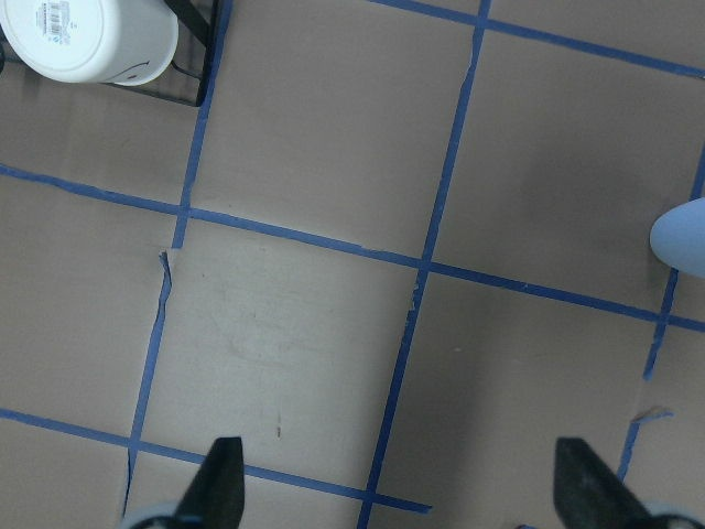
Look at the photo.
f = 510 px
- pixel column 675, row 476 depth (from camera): 0.511 meters
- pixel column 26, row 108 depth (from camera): 0.494 meters
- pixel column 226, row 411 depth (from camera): 0.510 meters
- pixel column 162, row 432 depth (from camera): 0.512 meters
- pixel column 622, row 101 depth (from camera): 0.493 meters
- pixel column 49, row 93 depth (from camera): 0.493 meters
